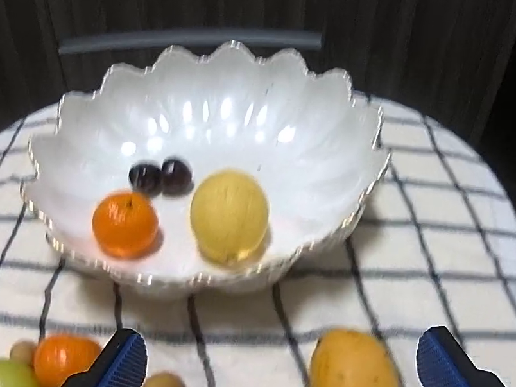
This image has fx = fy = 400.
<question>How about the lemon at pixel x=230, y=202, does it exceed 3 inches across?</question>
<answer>No.</answer>
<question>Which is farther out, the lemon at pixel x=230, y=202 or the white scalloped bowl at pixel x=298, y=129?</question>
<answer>The white scalloped bowl.</answer>
